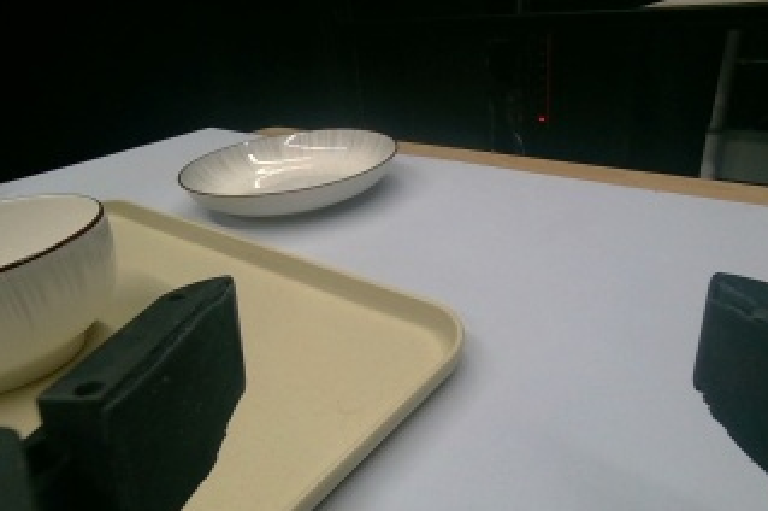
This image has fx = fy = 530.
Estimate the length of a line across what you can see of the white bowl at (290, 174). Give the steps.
Actual size ~ 16.3 cm
Edge pixels: (185, 188), (387, 159)
Apparent size = sqrt((387 - 185)**2 + (188 - 159)**2) = 204 px
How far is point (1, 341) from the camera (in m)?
0.21
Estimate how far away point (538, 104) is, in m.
1.82
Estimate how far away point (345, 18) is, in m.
1.39
